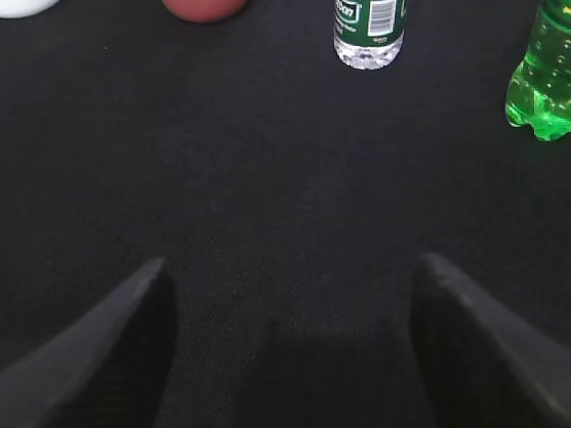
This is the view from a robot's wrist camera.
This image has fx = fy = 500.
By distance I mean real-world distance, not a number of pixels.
(1) dist the spot at (x=122, y=48) to the spot at (x=36, y=189)?
Solution: It's about 6.0 in.
(2) So how far away from us is the spot at (x=542, y=307) in this picture?
Solution: It's about 11.1 in away.
(3) How much further from the camera does the spot at (x=122, y=48) appear to be than the spot at (x=323, y=272)?
Solution: Estimated 5.2 in.
(4) If I'm looking through this camera, how far away is the spot at (x=554, y=379)?
Solution: About 2.7 in.
(5) Say the depth of the spot at (x=205, y=269).
Solution: The depth is 12.2 in.
(6) What's the camera depth reading for the spot at (x=227, y=282)?
Solution: Its depth is about 12.0 in.
(7) In the actual world, the spot at (x=554, y=379) is how far from the spot at (x=227, y=282)?
Solution: The distance is about 9.8 in.
